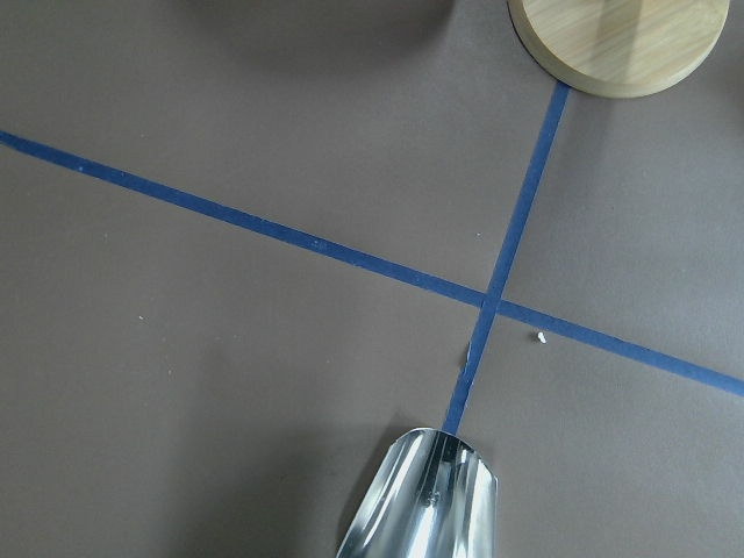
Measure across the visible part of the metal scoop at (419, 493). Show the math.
Real size ≈ 8.5 cm
Opposite edges: (366, 493), (496, 493)
Size in pixels = 496 − 366 = 130 px
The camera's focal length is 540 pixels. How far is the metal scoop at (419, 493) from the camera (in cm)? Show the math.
Depth = focal length × real size / size in pixels = 540 × 8.5 / 130 = 35.3 cm
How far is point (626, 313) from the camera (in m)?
0.360
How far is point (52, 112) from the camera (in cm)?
36.1
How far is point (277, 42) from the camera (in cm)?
36.8
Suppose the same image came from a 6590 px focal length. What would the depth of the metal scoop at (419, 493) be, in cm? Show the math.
Depth = focal length × real size / size in pixels = 6590 × 8.5 / 130 = 430.9 cm
